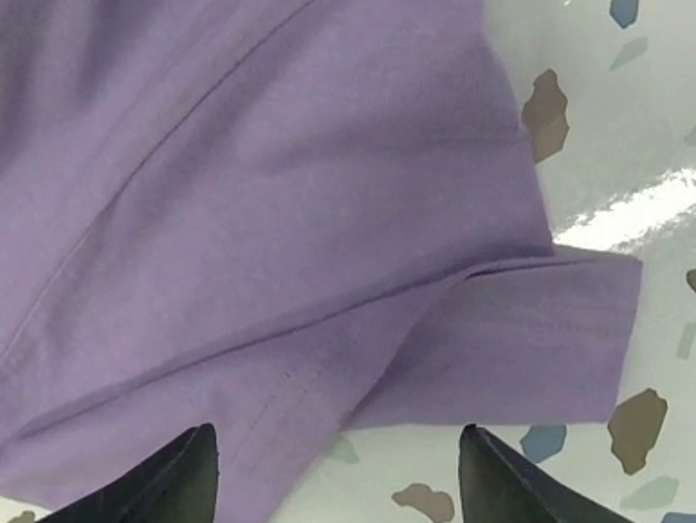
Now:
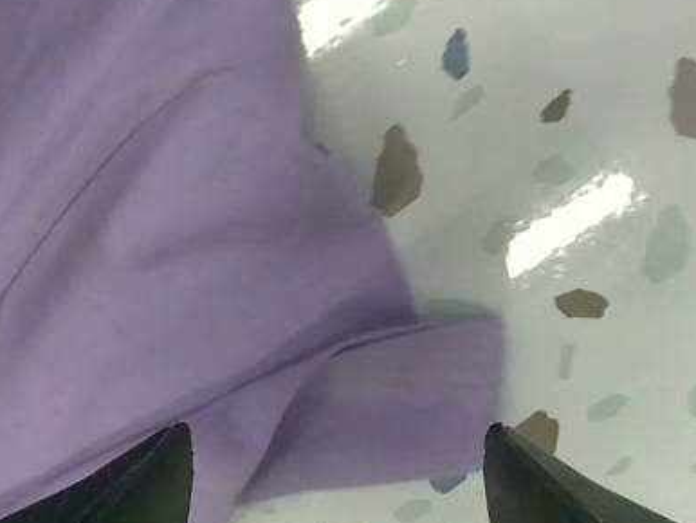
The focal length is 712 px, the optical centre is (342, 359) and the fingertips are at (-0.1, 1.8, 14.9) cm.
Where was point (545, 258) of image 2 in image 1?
[683, 229]
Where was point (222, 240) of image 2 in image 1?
[363, 145]
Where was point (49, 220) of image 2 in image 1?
[187, 106]
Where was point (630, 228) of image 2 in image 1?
out of view
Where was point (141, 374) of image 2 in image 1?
[253, 282]
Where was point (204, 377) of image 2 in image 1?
[318, 293]
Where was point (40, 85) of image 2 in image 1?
out of view
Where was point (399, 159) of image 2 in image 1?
[546, 108]
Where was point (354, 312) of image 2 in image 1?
[488, 238]
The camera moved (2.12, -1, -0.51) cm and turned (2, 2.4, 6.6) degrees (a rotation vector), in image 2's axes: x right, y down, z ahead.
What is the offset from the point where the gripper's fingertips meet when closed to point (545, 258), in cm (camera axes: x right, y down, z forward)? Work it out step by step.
Match in image 1: (683, 229)
Lens distortion: small
Corrected for the turn = (683, 229) rotated by (-2, -2.4, -6.6) degrees = (630, 221)
Shift in x = 630 − 545 = 85 px
Pixels from centre = 630 − 342 = 288 px
Depth = (focal length × move right − pixels from centre × move ahead) ÷ shift = (712 × 2.12 − 288 × (-0.51)) ÷ 85 = (1509.44 − (-146.88)) ÷ 85 = 1656.32 ÷ 85 = 19.5 cm
Right of the camera = (x − centre x) × depth ÷ focal length = (545 − 342) × 19.5 ÷ 712 = 5.6 cm
Down from the camera = (y − centre y) × depth ÷ focal length = (258 − 359) × 19.5 ÷ 712 = -2.8 cm
From the fingertips = (right, down, depth) − fingertips = (5.6, -2.8, 19.5) − (-0.1, 1.8, 14.9) = (5.7, -4.6, 4.6) cm
Would closing now pinch that exact spot? no
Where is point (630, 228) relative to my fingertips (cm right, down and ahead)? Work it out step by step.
Match in image 1: out of view, so can't triangulate
Estimated depth ≈ 18.4 cm
Right of the camera = (x − centre x) × depth ÷ focal length = (630 − 342) × 18.4 ÷ 712 = 7.4 cm
Down from the camera = (y − centre y) × depth ÷ focal length = (228 − 359) × 18.4 ÷ 712 = -3.4 cm
From the fingertips = (right, down, depth) − fingertips = (7.4, -3.4, 18.4) − (-0.1, 1.8, 14.9) = (7.5, -5.2, 3.5) cm
Would closing now pinch that exact spot? no
